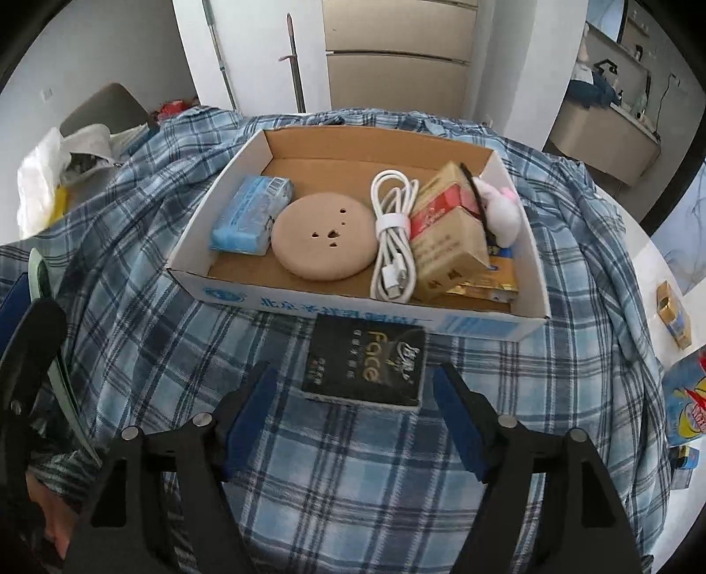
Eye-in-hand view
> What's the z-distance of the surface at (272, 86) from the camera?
1.168 m
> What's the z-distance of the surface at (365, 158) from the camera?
0.250 m
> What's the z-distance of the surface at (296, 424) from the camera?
0.143 m
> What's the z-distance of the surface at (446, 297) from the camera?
0.178 m
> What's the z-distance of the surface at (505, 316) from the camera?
0.132 m
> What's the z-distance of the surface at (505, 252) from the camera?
0.174 m
